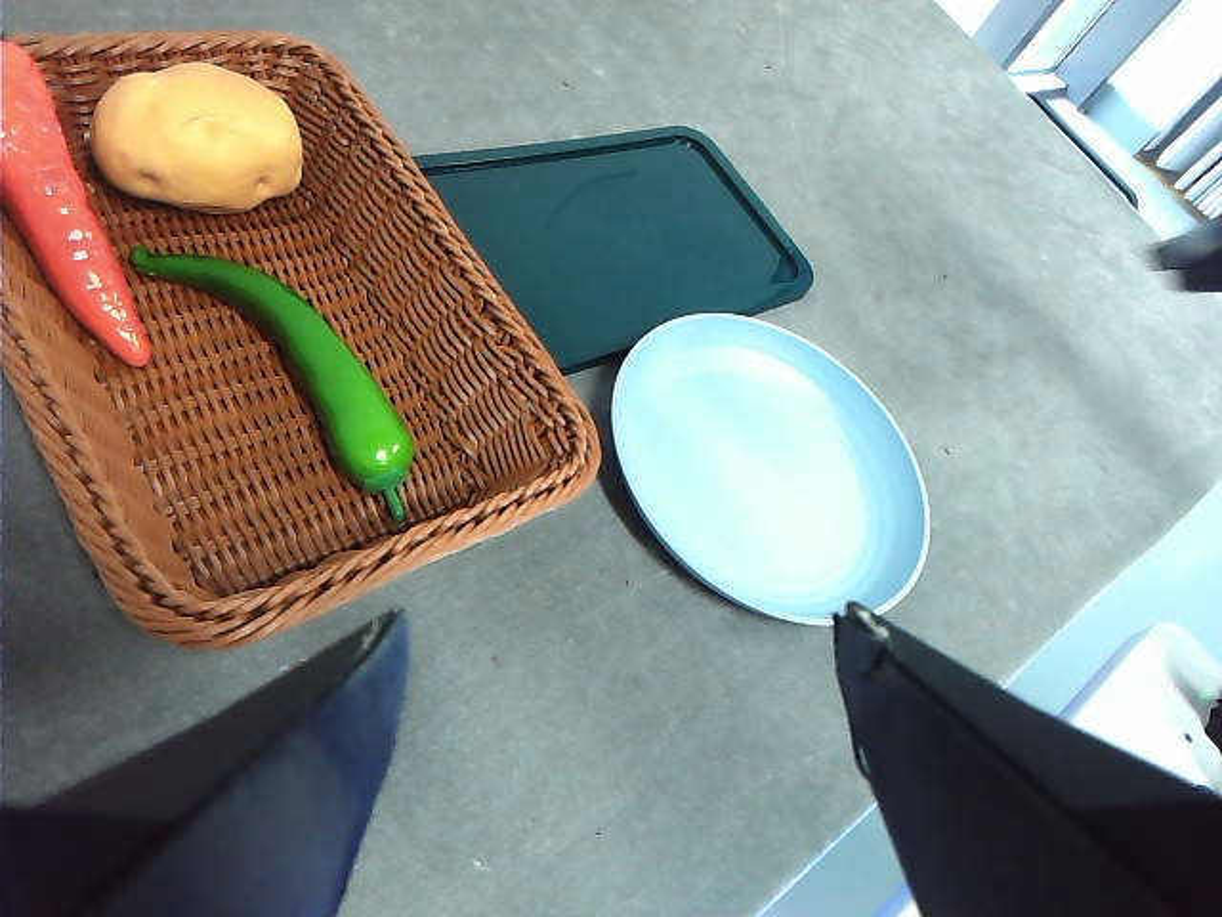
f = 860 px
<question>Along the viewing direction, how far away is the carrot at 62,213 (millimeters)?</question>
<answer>~354 mm</answer>
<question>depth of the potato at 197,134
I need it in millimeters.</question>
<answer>~394 mm</answer>
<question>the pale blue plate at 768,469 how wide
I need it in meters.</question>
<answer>~0.198 m</answer>
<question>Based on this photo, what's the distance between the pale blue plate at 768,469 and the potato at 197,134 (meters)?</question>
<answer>~0.333 m</answer>
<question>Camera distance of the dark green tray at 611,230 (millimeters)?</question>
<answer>~554 mm</answer>
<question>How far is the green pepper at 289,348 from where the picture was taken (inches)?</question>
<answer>~15.2 in</answer>
